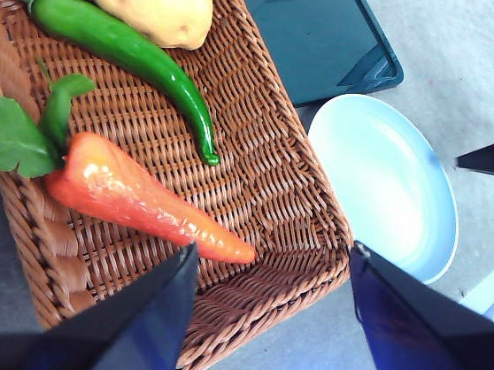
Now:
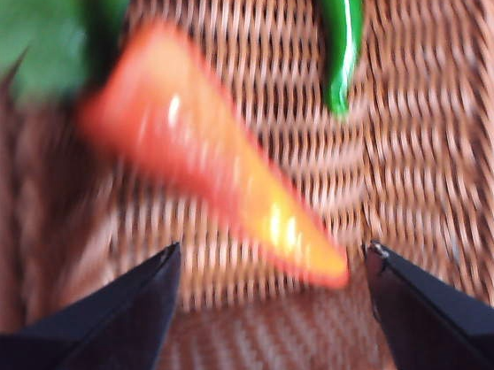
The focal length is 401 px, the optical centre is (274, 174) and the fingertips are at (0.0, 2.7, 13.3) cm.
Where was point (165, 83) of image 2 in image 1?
[105, 163]
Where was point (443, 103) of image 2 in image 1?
[272, 136]
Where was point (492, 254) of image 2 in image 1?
[336, 209]
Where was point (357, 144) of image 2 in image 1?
[235, 180]
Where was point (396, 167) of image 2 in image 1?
[264, 184]
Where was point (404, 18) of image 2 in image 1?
[232, 98]
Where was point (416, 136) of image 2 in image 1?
[267, 161]
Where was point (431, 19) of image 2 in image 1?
[246, 93]
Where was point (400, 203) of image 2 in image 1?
[276, 205]
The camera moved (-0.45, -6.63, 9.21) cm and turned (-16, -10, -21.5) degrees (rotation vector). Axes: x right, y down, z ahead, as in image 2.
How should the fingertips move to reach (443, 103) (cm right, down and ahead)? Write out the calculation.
Match in image 1: (272, 136)
Lens distortion: small
Corrected for the turn = (272, 136) rotated by (16, 10, 21.5) degrees = (381, 33)
Parallax in y = 33 - 103 = -70 px
Pixels from centre = 33 - 174 = -141 px
Depth = (focal length * move down - pixels from centre * move ahead) / parallax = (401 * (-6.63) - (-141) * 9.21) / (-70) = (-2658.63 - (-1298.61)) / (-70) = -1360.02 / (-70) = 19.4 cm
Right of the camera = (x - centre x) * depth / focal length = (443 - 274) * 19.4 / 401 = 8.2 cm
Down from the camera = (y - centre y) * depth / focal length = (103 - 174) * 19.4 / 401 = -3.4 cm
Offset = (right, down, depth) - fingertips = (8.2, -3.4, 19.4) - (0.0, 2.7, 13.3) = (8.2, -6.1, 6.1) cm
If I closed now, would that point be between the fingertips? no
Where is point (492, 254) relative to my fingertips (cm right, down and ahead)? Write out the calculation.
Match in image 1: (336, 209)
Lens distortion: small
Corrected for the turn = (336, 209) rotated by (16, 10, 21.5) degrees = (413, 133)
Parallax in y = 133 - 254 = -121 px
Pixels from centre = 133 - 174 = -41 px
Depth = (focal length * move down - pixels from centre * move ahead) / parallax = (401 * (-6.63) - (-41) * 9.21) / (-121) = (-2658.63 - (-377.61)) / (-121) = -2281.02 / (-121) = 18.9 cm
Right of the camera = (x - centre x) * depth / focal length = (492 - 274) * 18.9 / 401 = 10.3 cm
Down from the camera = (y - centre y) * depth / focal length = (254 - 174) * 18.9 / 401 = 3.8 cm
Offset = (right, down, depth) - fingertips = (10.3, 3.8, 18.9) - (0.0, 2.7, 13.3) = (10.3, 1.1, 5.6) cm
If I closed now, would that point be between the fingertips? no
